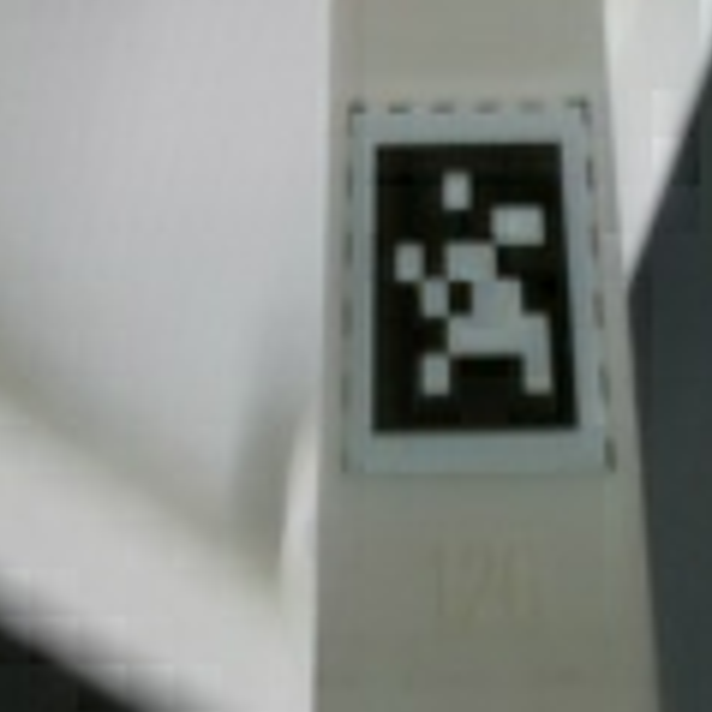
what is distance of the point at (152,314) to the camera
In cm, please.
28.0
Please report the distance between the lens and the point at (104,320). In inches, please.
11.0
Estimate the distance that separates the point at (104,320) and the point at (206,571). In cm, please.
5.4
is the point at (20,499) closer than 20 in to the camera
yes
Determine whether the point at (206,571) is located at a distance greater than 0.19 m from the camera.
yes
